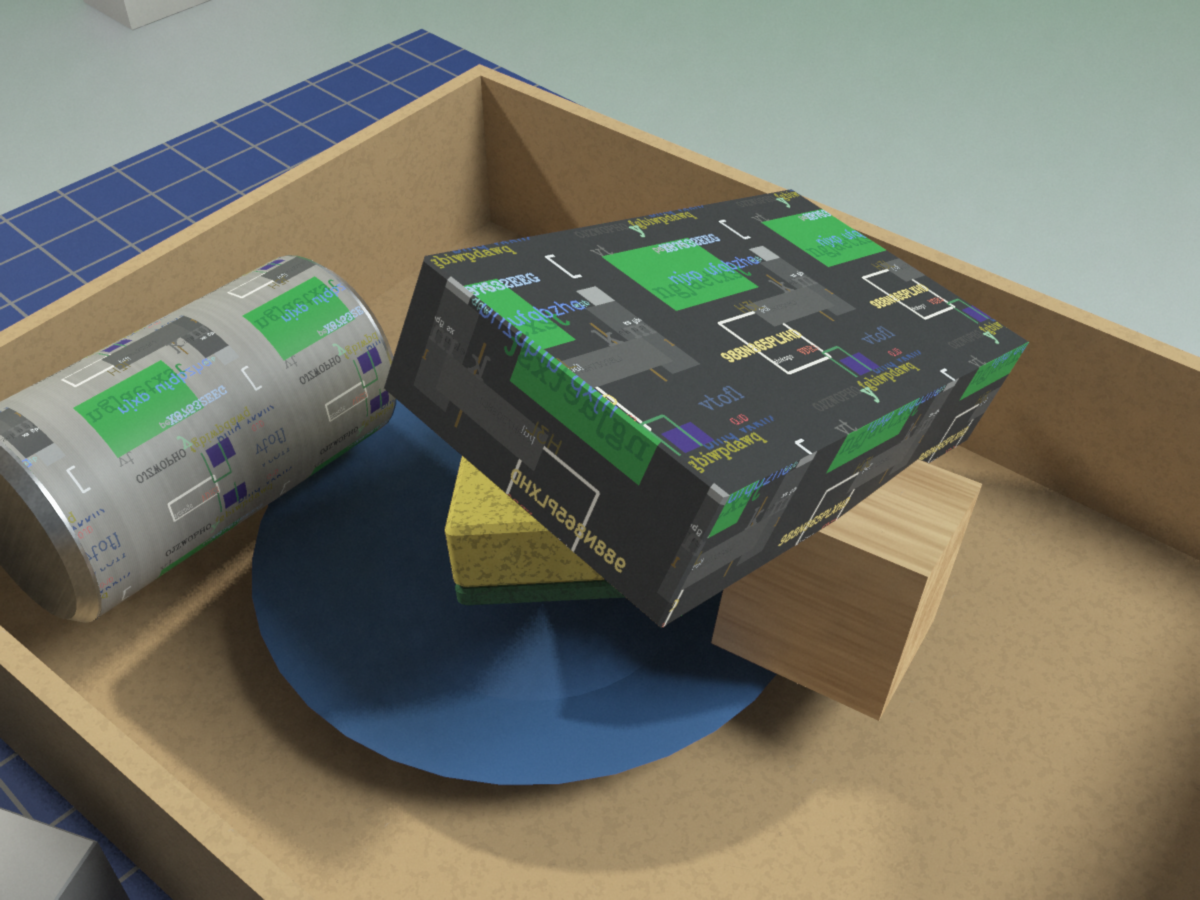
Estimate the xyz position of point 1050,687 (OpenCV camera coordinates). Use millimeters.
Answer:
(140, 74, 392)

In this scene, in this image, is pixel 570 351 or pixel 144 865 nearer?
pixel 570 351

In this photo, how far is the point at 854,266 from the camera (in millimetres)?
381

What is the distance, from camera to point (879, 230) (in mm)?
443

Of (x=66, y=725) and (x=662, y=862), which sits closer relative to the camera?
(x=66, y=725)

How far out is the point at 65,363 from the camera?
0.419 metres

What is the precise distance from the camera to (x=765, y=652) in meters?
0.357

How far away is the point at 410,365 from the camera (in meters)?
0.301

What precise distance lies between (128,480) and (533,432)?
13.0cm

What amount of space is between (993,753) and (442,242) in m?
0.313

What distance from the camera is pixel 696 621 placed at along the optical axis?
0.402 meters

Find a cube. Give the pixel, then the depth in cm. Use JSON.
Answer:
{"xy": [854, 591], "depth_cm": 33.2}

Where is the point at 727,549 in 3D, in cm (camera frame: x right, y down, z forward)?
(2.8, 2.2, 27.5)

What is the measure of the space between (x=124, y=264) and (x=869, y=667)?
0.278 m

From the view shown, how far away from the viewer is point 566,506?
0.281 meters

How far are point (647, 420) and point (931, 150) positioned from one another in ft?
6.779

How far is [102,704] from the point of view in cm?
38.7

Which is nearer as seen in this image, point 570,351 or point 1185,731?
point 570,351
